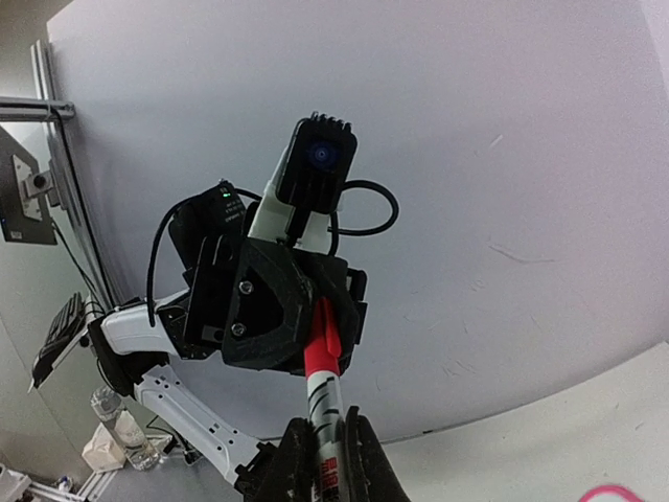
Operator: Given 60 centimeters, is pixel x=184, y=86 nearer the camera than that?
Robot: Yes.
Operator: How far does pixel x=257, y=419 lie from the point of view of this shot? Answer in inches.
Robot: 24.5 inches.
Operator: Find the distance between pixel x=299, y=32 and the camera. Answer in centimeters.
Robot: 45.1 centimeters.
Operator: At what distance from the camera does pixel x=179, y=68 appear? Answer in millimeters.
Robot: 480 millimeters.
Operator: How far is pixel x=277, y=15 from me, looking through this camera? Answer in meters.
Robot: 0.446 meters.
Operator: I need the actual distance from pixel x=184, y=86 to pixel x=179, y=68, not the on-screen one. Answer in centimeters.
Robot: 3.3 centimeters.
